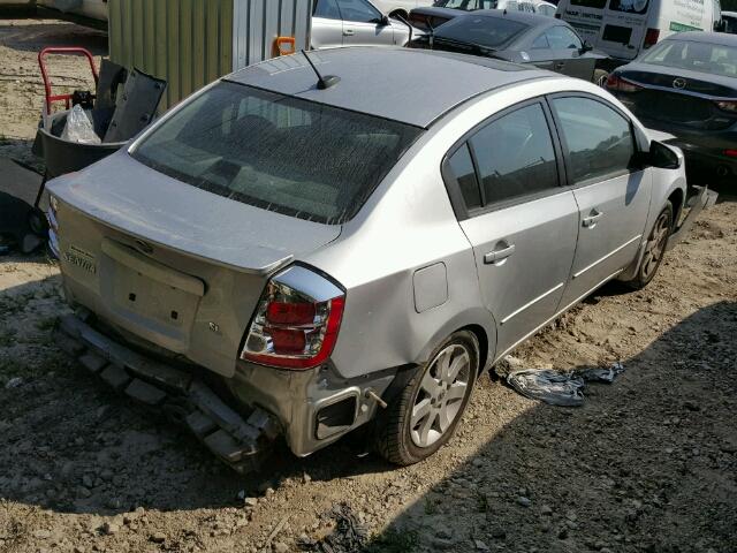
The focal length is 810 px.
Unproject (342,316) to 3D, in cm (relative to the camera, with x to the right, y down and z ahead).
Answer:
(-9, 14, 289)

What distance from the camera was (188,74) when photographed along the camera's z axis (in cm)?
698

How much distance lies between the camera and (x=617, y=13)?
14227 millimetres

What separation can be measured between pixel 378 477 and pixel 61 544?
51.2 inches

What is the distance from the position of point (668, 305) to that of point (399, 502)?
10.2ft

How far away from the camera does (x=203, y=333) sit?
9.94 ft

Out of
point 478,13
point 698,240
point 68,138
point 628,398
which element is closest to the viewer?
point 628,398

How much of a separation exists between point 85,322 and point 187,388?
2.28 feet

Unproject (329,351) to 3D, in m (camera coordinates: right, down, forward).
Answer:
(-0.14, 0.27, 2.91)

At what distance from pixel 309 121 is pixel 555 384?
78.7 inches

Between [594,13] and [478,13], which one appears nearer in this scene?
[478,13]

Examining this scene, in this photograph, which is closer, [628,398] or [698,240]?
[628,398]

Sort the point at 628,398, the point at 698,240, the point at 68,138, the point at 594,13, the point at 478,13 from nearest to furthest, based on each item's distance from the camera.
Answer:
the point at 628,398 → the point at 68,138 → the point at 698,240 → the point at 478,13 → the point at 594,13

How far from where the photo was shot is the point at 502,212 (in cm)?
371

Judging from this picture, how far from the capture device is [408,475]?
3568mm

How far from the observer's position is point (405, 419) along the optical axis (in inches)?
132

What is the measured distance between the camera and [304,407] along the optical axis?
295 cm

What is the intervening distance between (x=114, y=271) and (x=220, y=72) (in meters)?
3.85

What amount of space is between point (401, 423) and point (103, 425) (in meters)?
1.37

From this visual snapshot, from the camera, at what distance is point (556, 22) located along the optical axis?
11.6 meters

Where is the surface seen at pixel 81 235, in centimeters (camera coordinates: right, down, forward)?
(-119, -17, 334)

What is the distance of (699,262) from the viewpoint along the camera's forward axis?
21.6 feet

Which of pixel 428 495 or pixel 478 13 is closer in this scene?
pixel 428 495
